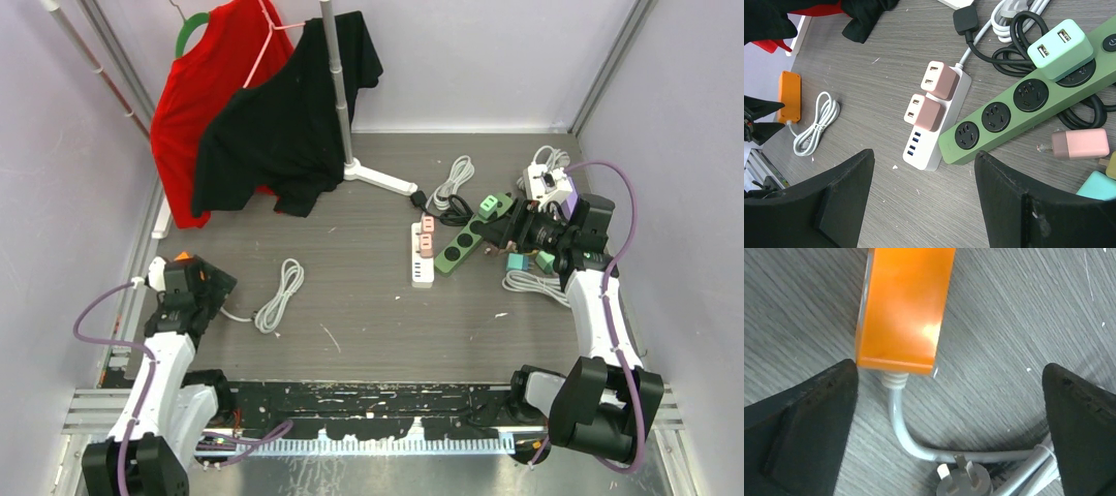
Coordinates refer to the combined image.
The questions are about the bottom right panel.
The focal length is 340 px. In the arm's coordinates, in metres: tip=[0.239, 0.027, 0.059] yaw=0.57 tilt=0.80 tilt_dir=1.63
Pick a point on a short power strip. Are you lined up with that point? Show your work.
Short power strip: at (914, 257)
Spot straight below the gripper: (911, 345)
Offset right in the image ~ -0.019 m
Offset up in the image ~ 0.049 m
Image right, in the arm's axes = (cos(yaw), sin(yaw)) = (cos(0.57), sin(0.57)) = (0.842, 0.540)
Image up, in the arm's axes = (-sin(yaw), cos(yaw)) = (-0.540, 0.842)
Move = offset right * image right + offset up * image up = -0.019 * (0.842, 0.540) + 0.049 * (-0.540, 0.842) = (-0.042, 0.031) m
Target = tip + move = (0.239, 0.027) + (-0.042, 0.031) = (0.197, 0.058) m
Length of the move = sqrt((-0.042)**2 + 0.031**2) = 0.052 m
Lined up (within 0.02 m)? 0.052 >= 0.02, so no
